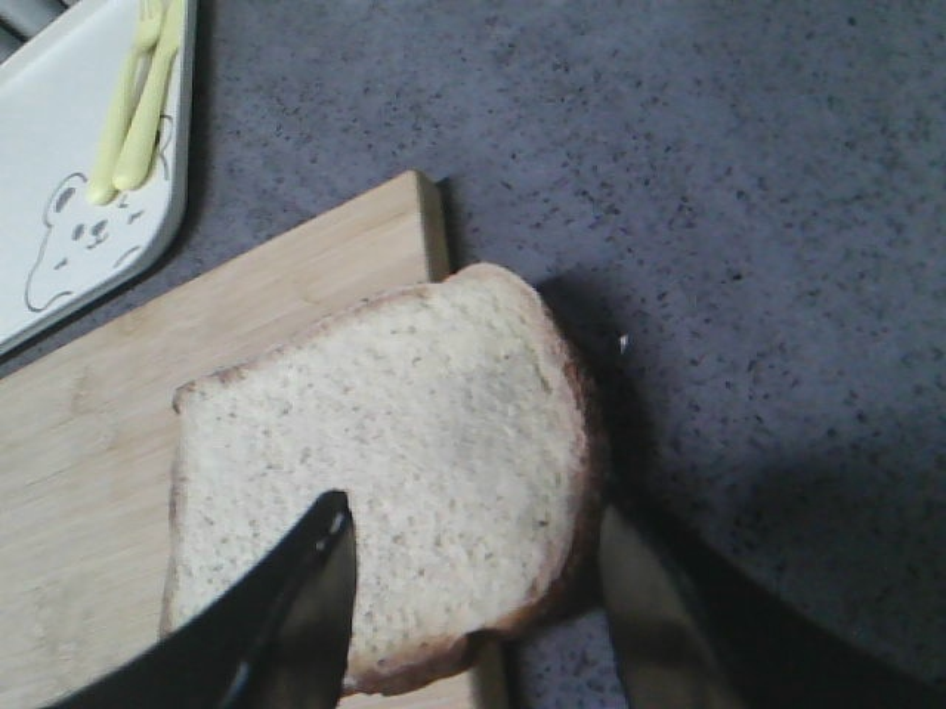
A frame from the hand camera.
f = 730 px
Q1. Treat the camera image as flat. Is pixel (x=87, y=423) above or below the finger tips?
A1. Above.

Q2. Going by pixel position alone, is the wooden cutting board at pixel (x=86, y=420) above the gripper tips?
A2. Yes.

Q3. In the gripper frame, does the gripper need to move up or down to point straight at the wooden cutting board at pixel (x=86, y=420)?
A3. down

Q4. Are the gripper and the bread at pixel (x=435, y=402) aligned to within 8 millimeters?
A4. No.

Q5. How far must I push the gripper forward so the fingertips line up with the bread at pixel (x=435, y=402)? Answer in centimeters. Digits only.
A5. 7.8

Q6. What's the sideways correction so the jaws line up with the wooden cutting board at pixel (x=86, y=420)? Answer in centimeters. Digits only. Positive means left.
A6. 16.1

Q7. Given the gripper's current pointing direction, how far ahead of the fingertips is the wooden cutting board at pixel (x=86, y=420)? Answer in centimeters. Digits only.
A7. 17.2

